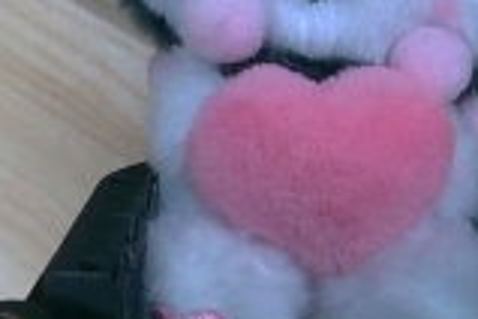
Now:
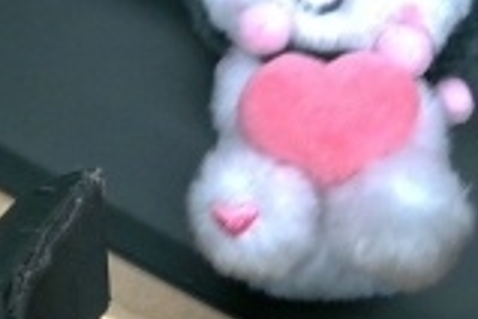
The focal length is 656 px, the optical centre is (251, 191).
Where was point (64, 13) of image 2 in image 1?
out of view
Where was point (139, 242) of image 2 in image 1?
out of view
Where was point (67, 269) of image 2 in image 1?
on the gripper
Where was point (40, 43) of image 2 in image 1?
out of view
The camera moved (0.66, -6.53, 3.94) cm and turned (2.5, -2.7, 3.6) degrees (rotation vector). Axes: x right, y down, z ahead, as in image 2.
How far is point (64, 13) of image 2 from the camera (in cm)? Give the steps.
In image 1: out of view, so can't triangulate
Depth: about 17.2 cm
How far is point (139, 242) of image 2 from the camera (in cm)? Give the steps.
In image 1: out of view, so can't triangulate
Depth: about 15.9 cm
